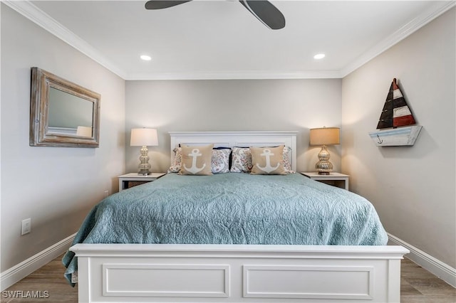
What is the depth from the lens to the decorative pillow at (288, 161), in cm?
289.5
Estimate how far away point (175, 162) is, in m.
2.885
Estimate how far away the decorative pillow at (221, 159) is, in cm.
277.9
